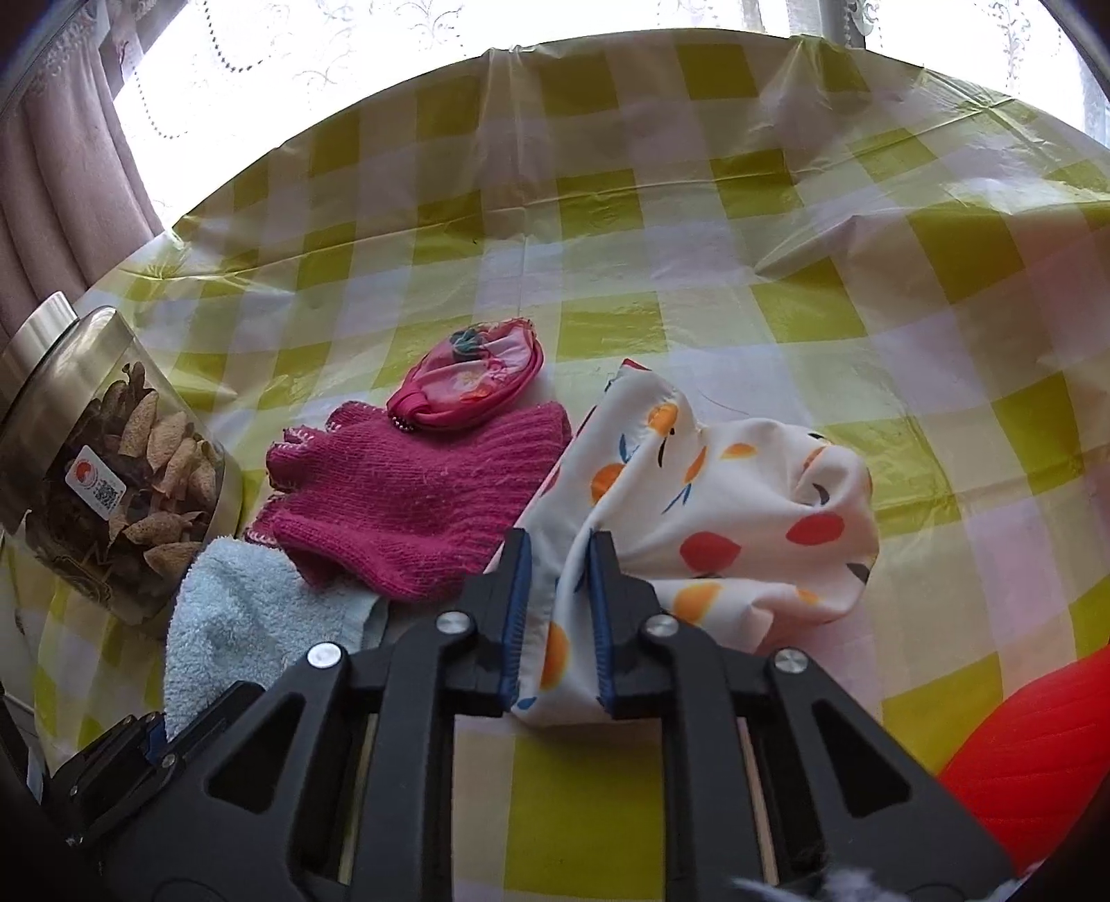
What's the grasp width for the small pink pouch? (Unit: inches) Tell me briefly.
3.0in
Please give distance of the small pink pouch at pixel (465,389) from the white fruit-print cloth at pixel (729,500). (Unit: inches) Tell me briefly.
Roughly 4.5in.
What is the distance between the camera and the white fruit-print cloth? (Unit: inches) Tell me briefly.
The white fruit-print cloth sits about 4.3in away.
